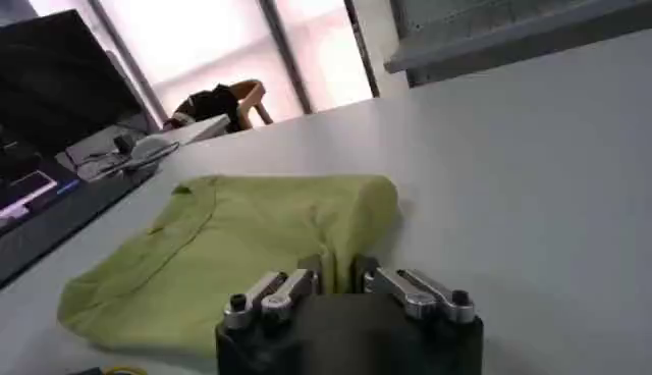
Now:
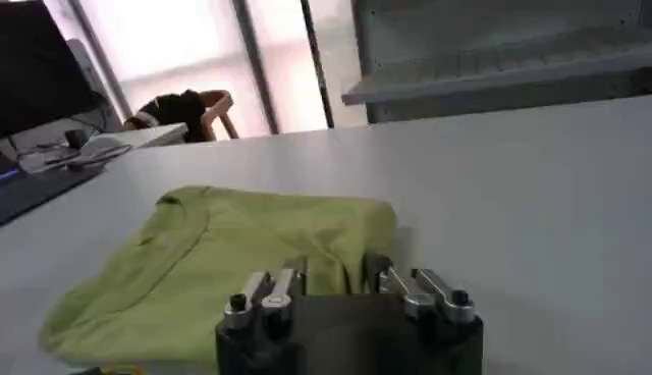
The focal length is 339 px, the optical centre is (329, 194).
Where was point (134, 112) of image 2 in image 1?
[170, 114]
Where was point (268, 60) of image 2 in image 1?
[295, 42]
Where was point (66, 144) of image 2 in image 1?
[116, 150]
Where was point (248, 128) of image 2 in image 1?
[281, 113]
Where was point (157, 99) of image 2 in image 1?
[190, 98]
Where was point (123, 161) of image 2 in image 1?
[173, 159]
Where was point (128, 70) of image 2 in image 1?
[159, 75]
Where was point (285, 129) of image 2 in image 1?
[319, 108]
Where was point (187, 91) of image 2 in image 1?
[218, 86]
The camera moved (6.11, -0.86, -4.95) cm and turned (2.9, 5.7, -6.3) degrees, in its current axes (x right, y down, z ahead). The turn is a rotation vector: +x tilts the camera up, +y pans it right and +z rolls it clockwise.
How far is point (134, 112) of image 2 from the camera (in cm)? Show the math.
Match in image 1: (170, 114)
Lens distortion: small
With the camera's turn undone = (170, 114) rotated by (-2.9, -5.7, 6.3) degrees = (138, 109)
Parallax in x = 138 − 134 = 4 px, too small to triangulate
Depth by eye ≈ 246.9 cm
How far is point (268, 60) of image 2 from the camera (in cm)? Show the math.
Match in image 1: (295, 42)
Lens distortion: small
With the camera's turn undone = (295, 42) rotated by (-2.9, -5.7, 6.3) degrees = (278, 56)
Parallax in x = 278 − 268 = 10 px
Pixels from centre = 278 − 329 = -51 px
Depth = (focal length × move right − pixels from centre × move ahead) / parallax = (339 × 6.11 − (-51) × (-4.95)) / 10 = (2071.29 − 252.45) / 10 = 1818.84 / 10 = 181.9 cm
